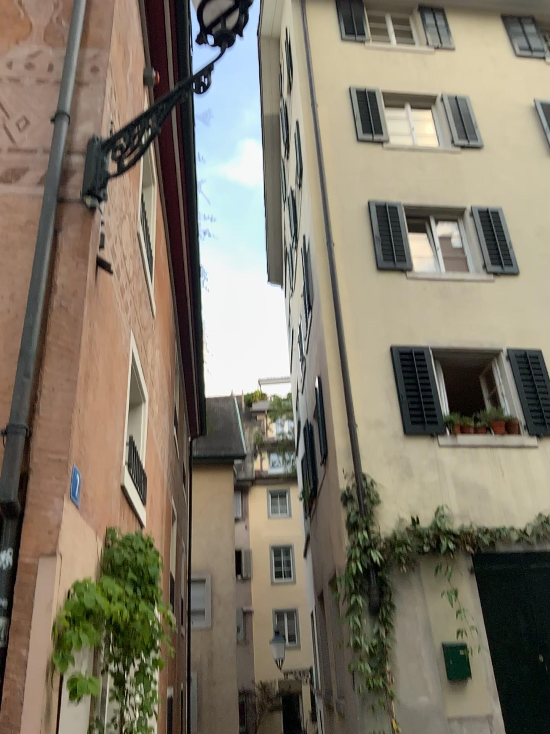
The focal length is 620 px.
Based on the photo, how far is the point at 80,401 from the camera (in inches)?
118

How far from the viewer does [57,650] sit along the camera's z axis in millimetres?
2744

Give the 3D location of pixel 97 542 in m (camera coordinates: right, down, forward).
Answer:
(-1.03, 1.02, 3.54)

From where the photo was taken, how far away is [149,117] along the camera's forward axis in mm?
3271

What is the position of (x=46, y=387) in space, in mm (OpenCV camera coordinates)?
(-1033, 99, 2760)

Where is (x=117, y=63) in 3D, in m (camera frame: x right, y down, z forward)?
(-1.01, -1.92, 3.92)

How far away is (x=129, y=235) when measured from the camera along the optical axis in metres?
4.14

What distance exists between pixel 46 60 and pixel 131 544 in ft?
9.97

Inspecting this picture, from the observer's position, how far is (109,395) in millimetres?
3936

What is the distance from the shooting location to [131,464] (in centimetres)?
407

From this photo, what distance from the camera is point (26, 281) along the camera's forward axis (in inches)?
122

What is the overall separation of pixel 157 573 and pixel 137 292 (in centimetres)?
190

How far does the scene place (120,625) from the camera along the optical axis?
3.26 metres

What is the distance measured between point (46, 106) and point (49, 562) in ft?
8.68

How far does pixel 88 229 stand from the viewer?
3.34 meters
